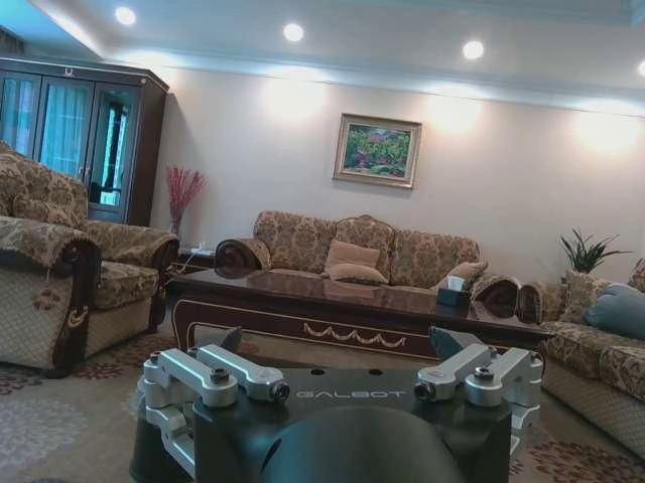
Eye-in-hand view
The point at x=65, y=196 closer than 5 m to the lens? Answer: yes
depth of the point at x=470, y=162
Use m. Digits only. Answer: 3.81
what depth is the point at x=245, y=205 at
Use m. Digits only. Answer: 3.96
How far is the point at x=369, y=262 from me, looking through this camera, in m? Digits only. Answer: 3.47
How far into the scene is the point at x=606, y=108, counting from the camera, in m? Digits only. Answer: 3.72
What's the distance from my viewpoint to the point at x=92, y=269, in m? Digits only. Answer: 1.81
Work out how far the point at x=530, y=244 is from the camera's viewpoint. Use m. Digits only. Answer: 3.76
